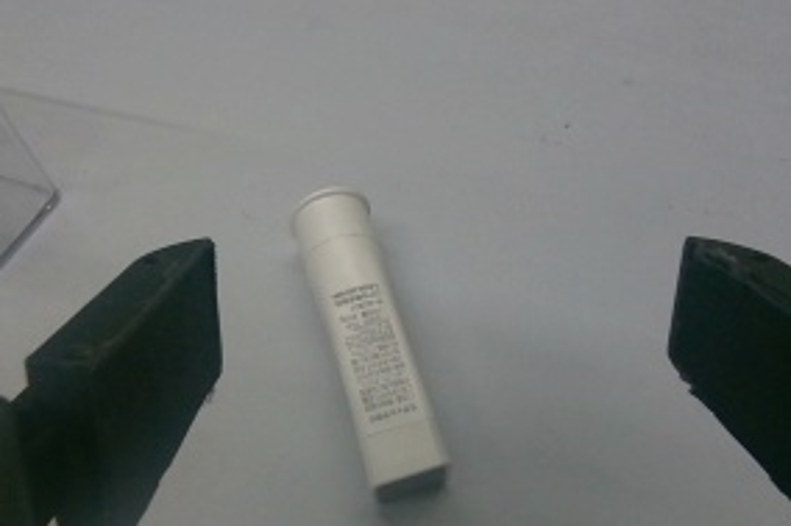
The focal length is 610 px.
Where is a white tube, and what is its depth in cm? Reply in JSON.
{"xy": [405, 455], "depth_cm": 14.2}
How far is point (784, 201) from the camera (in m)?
0.209
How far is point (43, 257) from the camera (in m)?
0.210
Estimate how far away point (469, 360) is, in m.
0.179
